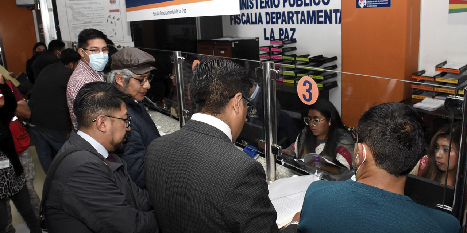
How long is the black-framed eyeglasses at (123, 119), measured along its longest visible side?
I'd say 0.14 meters.
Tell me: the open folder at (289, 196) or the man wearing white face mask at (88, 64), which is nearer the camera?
Going with the open folder.
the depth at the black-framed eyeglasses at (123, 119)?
Approximately 1.80 meters.
